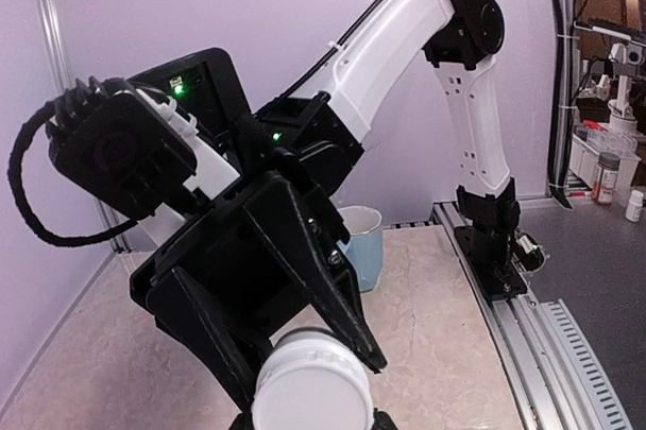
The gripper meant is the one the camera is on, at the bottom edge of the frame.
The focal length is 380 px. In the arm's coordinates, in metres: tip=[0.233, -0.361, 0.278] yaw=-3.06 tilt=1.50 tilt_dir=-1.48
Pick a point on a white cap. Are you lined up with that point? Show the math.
White cap: at (311, 409)
Spot straight below the gripper: (311, 428)
Gap right in the picture ≈ 0.003 m
Gap up in the picture ≈ -0.006 m, after correcting for the viewing angle (in raw pixels, the point is above the landing spot)
Picture right, in the arm's axes = (cos(yaw), sin(yaw)) = (cos(-3.06), sin(-3.06)) = (-0.997, -0.082)
Picture up, in the arm's axes = (-sin(yaw), cos(yaw)) = (0.082, -0.997)
Move = gap right * picture right + gap up * picture up = 0.003 * (-0.997, -0.082) + (-0.006) * (0.082, -0.997) = (-0.003, 0.006) m
Goal = tip + move = (0.233, -0.361) + (-0.003, 0.006) = (0.230, -0.355) m
Length of the move = sqrt((-0.003)^2 + 0.006^2) = 0.007 m
Lined up (within 0.02 m)? 0.007 < 0.02, so yes
